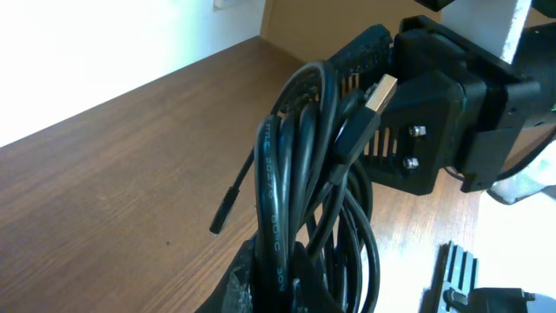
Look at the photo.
Report the depth value at point (x=216, y=40). Answer in millimetres. Answer: Its depth is about 802 mm.
Report the depth value at point (x=82, y=236). Answer in millimetres. Answer: Its depth is about 421 mm.
Report the depth value at point (x=168, y=34). Answer in millimetres. Answer: Its depth is about 650 mm.
